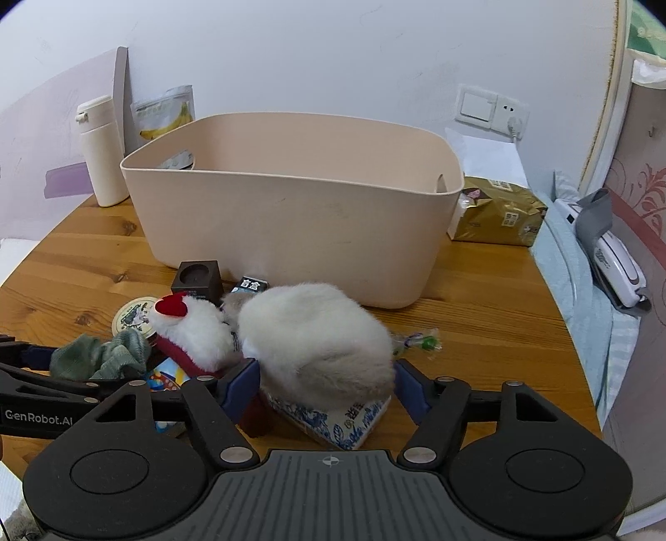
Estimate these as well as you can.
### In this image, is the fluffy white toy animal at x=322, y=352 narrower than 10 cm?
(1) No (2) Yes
(2) Yes

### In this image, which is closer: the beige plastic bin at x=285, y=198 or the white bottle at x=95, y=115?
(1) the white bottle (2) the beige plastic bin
(2) the beige plastic bin

